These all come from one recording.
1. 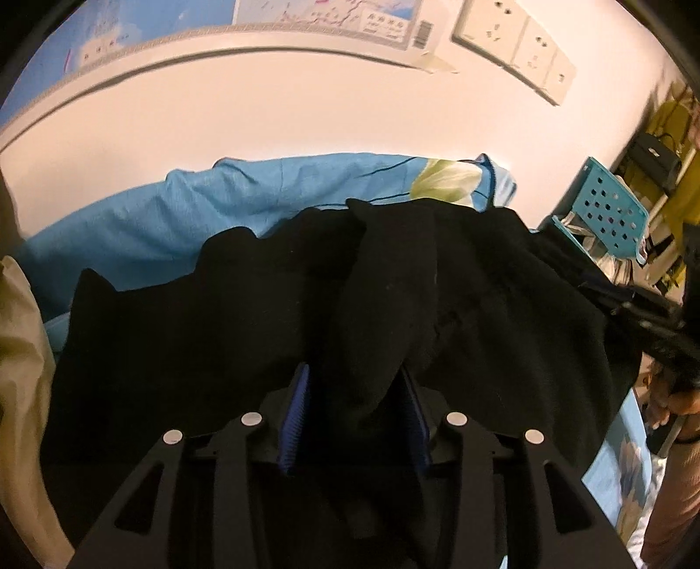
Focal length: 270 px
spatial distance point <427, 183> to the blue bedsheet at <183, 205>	0.240m
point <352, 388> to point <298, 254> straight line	0.083m
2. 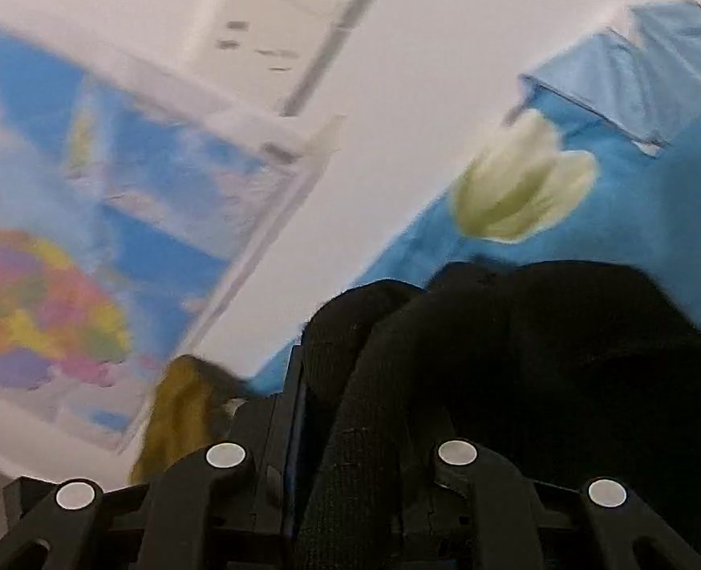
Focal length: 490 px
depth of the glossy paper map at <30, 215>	0.464m
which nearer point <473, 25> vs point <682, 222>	point <682, 222>
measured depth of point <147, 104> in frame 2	0.357m
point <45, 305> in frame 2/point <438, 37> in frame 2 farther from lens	point <45, 305> in frame 2
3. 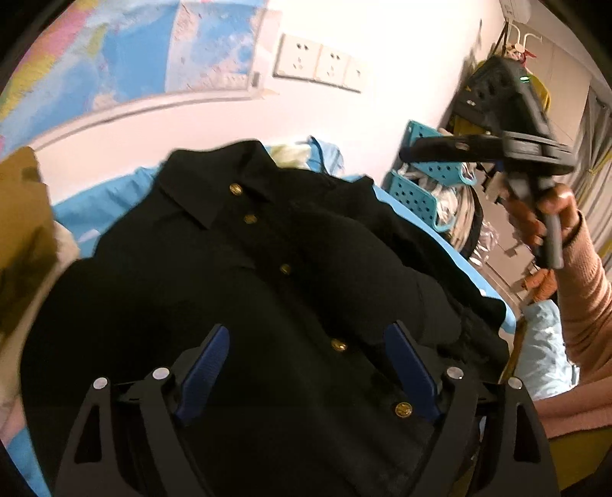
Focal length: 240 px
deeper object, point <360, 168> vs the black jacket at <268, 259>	point <360, 168>
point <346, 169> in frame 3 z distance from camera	0.633m
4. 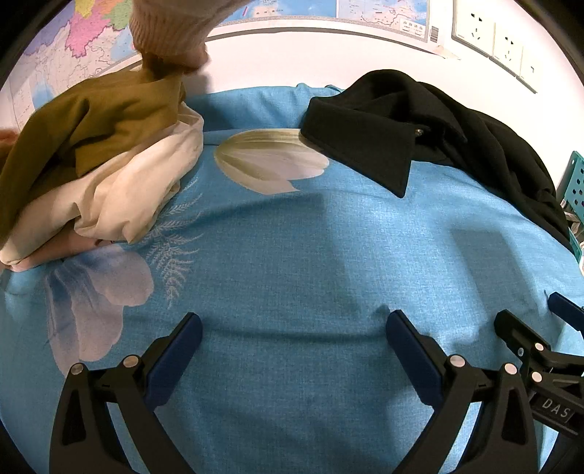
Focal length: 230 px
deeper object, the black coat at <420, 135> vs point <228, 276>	the black coat at <420, 135>
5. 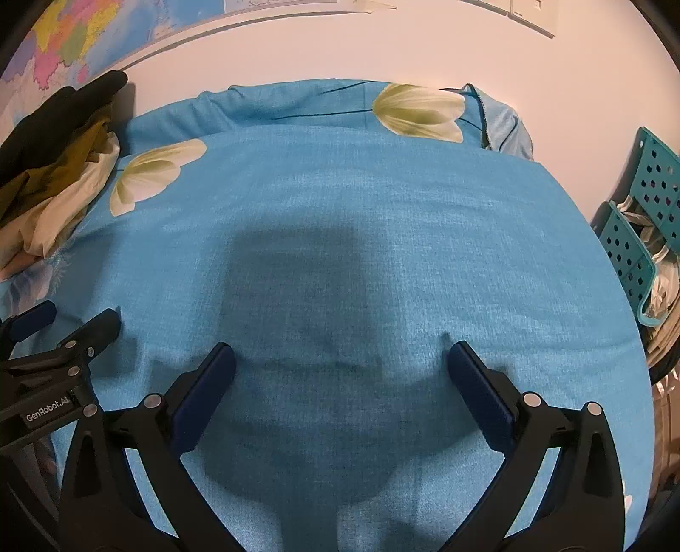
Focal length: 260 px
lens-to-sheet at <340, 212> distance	0.169m
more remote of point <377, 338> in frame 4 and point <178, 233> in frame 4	point <178, 233> in frame 4
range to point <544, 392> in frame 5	0.096m
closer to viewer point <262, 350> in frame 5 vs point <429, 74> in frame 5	point <262, 350> in frame 5
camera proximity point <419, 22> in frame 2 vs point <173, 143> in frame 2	point <419, 22> in frame 2
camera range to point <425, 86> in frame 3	0.565m
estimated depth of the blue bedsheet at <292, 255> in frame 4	0.141m
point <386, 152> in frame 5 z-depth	0.214m
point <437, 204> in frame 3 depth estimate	0.726m
